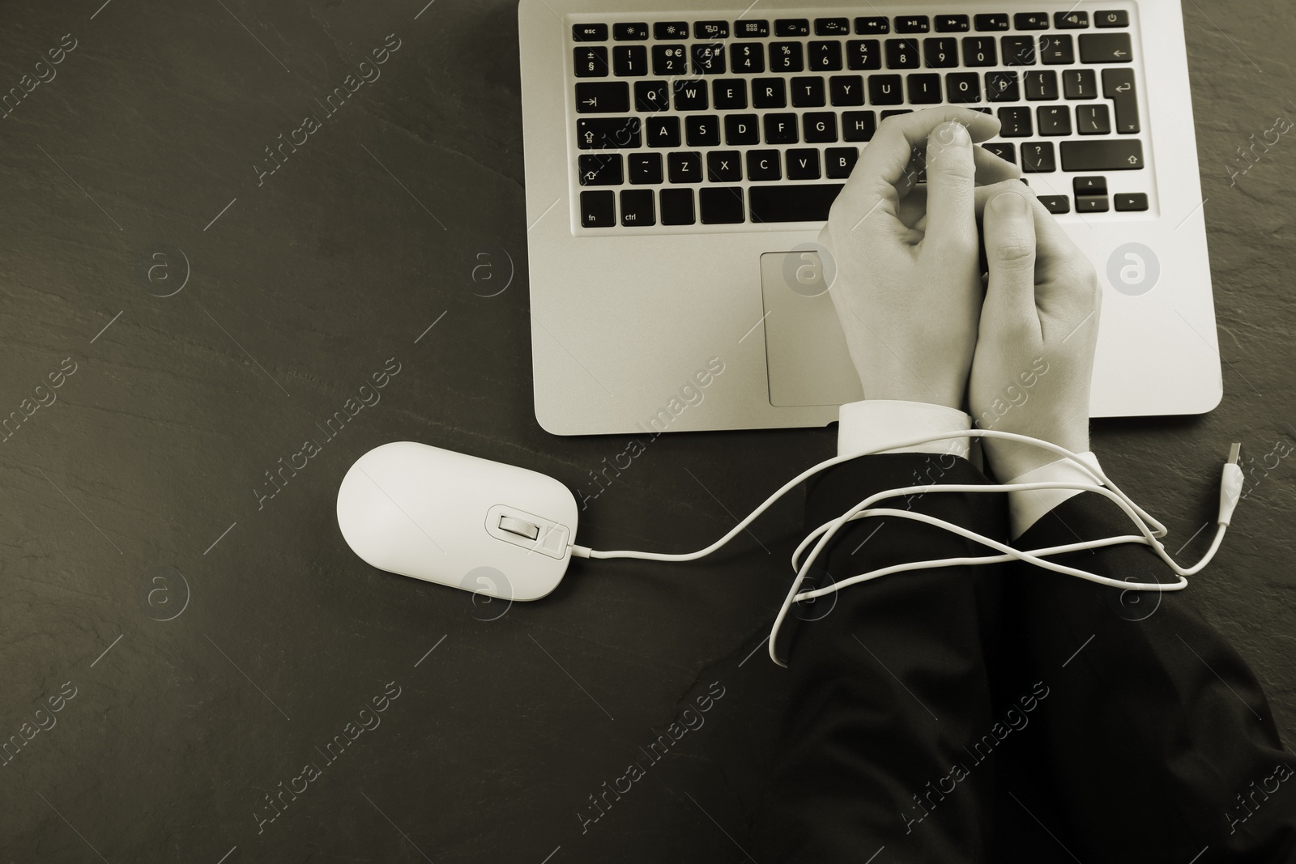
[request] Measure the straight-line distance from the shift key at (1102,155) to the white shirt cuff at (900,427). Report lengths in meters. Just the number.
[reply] 0.178
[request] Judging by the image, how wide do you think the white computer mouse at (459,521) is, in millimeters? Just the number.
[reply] 61
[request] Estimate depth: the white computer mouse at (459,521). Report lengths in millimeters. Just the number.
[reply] 498
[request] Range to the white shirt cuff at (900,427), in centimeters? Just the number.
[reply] 48.7
